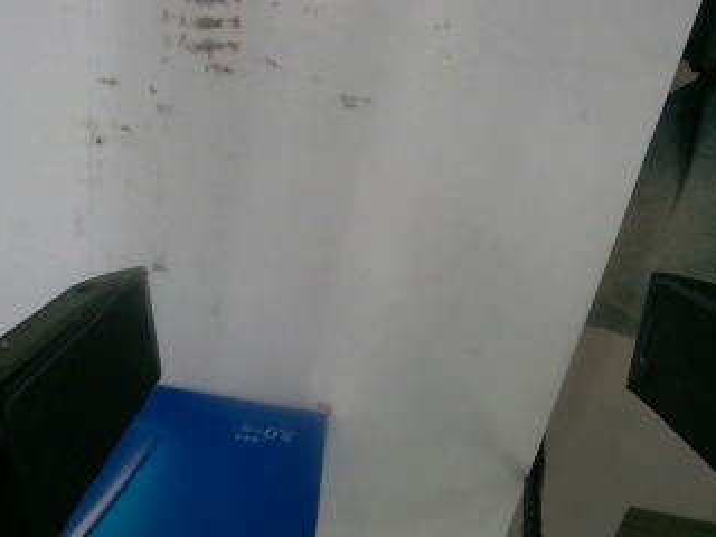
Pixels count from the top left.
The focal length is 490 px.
Measured in 3D, the distance from the surface at [242, 81] to the surface at [343, 502] is 283 mm.
The distance from the camera to the surface at [419, 142] is 261 mm.
The depth of the surface at [162, 327] is 294 mm.
The surface at [162, 327] and the surface at [482, 236] are 199 mm apart.
From the camera's viewpoint, the farther of the surface at [343, 502] and the surface at [415, 119] is the surface at [343, 502].
